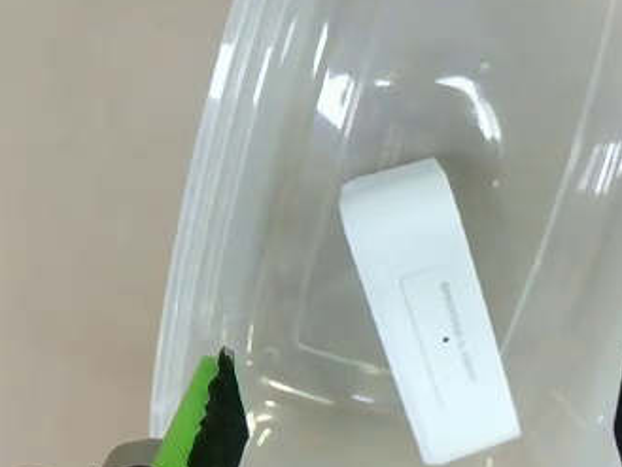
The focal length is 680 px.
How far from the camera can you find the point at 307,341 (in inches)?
14.84

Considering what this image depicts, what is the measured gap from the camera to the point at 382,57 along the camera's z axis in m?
0.33

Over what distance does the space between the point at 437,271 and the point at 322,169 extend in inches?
3.72

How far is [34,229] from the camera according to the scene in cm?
37.6

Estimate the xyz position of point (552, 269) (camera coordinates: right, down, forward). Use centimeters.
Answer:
(12.9, 2.1, 35.2)

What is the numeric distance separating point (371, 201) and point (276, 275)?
99 millimetres

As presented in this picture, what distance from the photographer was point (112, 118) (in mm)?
354

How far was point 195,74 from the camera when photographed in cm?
34.3

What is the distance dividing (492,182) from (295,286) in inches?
4.62

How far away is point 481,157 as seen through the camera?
340mm

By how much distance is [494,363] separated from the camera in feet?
0.95

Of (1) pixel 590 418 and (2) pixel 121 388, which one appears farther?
(2) pixel 121 388

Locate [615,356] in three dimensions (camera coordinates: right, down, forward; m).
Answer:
(0.171, 0.073, 0.361)

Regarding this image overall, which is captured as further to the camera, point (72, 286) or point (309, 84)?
point (72, 286)

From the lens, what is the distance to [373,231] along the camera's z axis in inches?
11.14

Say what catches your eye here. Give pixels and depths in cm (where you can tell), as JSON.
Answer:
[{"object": "clear plastic tub", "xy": [259, 46]}, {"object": "bare white clock", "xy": [431, 309], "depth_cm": 28.6}]

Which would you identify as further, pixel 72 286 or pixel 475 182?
pixel 72 286

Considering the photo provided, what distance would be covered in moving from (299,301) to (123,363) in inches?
4.51
